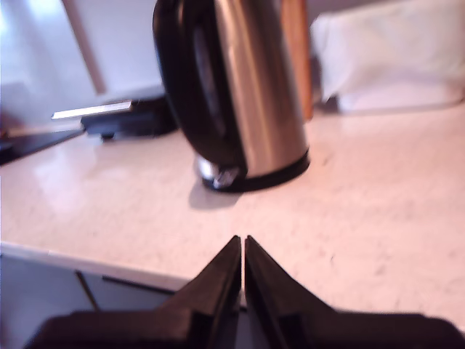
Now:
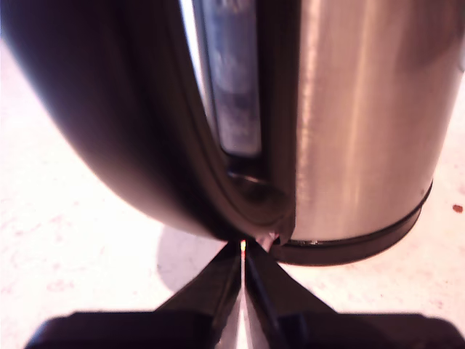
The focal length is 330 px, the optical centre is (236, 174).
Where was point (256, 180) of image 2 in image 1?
[227, 143]
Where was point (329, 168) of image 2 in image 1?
[253, 137]
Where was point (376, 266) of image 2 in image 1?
[288, 185]
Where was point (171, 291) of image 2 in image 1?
[199, 211]
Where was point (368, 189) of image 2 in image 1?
[272, 146]
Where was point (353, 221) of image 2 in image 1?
[271, 162]
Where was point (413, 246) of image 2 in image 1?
[304, 177]
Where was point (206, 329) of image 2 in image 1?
on the gripper
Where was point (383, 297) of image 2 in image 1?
[290, 191]
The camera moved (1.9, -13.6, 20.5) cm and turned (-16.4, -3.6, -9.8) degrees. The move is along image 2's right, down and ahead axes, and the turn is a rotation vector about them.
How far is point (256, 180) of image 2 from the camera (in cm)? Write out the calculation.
In image 1: (227, 143)
Lens distortion: small
Corrected for the turn = (227, 143) rotated by (16.4, 3.6, 9.8) degrees = (262, 43)
Disparity in y = 43 - 180 = -137 px
Pixels from centre = 43 - 174 = -131 px
Depth = (focal length · move down - pixels from centre · move ahead) / disparity = (330 · (-13.6) - (-131) · 20.5) / (-137) = (-4488 - (-2685.5)) / (-137) = -1802.5 / (-137) = 13.2 cm
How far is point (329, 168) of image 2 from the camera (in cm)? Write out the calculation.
In image 1: (253, 137)
Lens distortion: small
Corrected for the turn = (253, 137) rotated by (16.4, 3.6, 9.8) degrees = (291, 41)
Disparity in y = 41 - 168 = -127 px
Pixels from centre = 41 - 174 = -133 px
Depth = (focal length · move down - pixels from centre · move ahead) / disparity = (330 · (-13.6) - (-133) · 20.5) / (-127) = (-4488 - (-2726.5)) / (-127) = -1761.5 / (-127) = 13.9 cm
